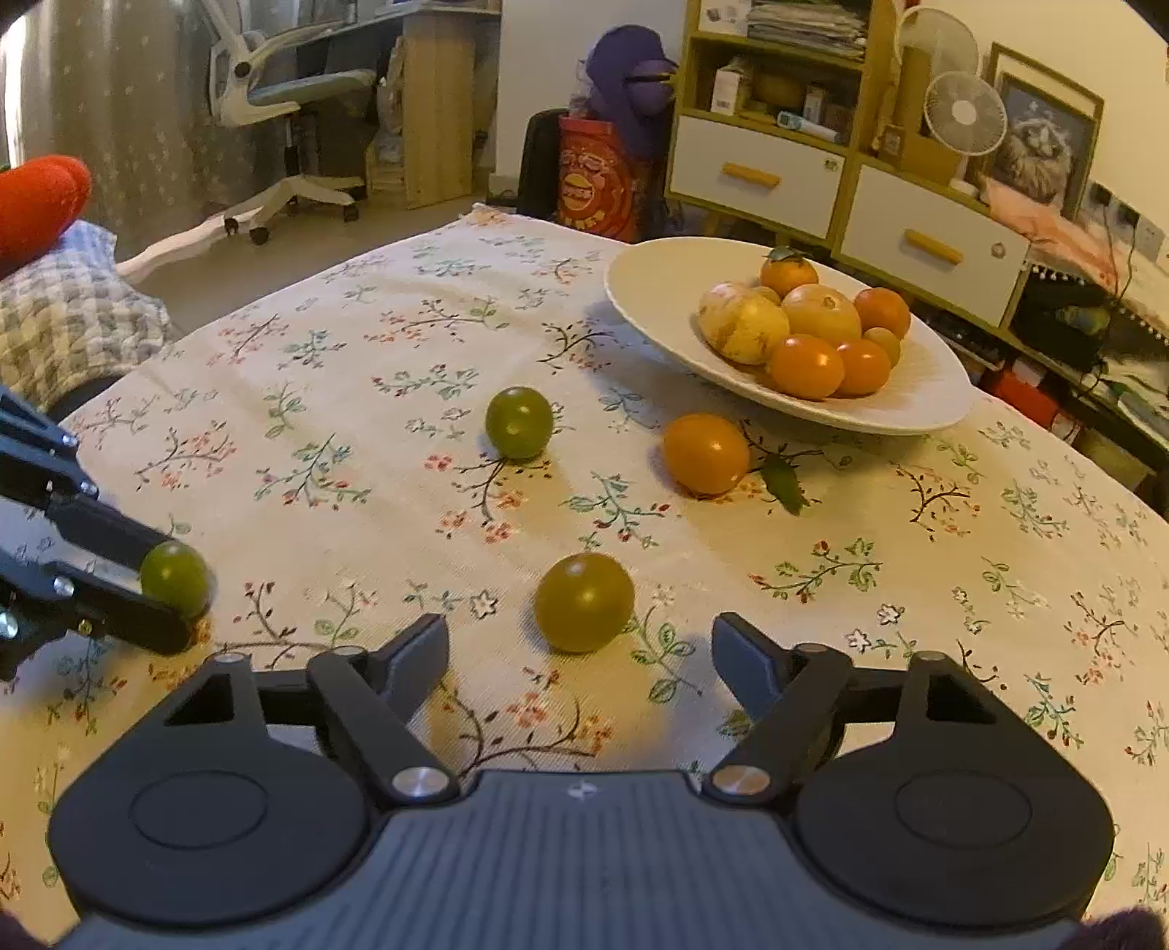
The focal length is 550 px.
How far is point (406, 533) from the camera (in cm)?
18.9
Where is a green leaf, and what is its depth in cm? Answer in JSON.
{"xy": [777, 473], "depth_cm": 22.6}
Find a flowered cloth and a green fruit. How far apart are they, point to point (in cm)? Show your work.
Flowered cloth: at (306, 440), depth ≈ 21.9 cm
Green fruit: at (521, 420), depth ≈ 20.8 cm
Difference across the image ≈ 9.9 cm
Depth difference = 21.9 - 20.8 = 1.1 cm
Total distance = √(difference across the image² + depth difference²) = √(9.9² + 1.1²) = 10.0 cm
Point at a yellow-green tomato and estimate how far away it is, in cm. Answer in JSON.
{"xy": [172, 575], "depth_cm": 13.6}
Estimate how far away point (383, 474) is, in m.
0.208
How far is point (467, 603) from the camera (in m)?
0.171
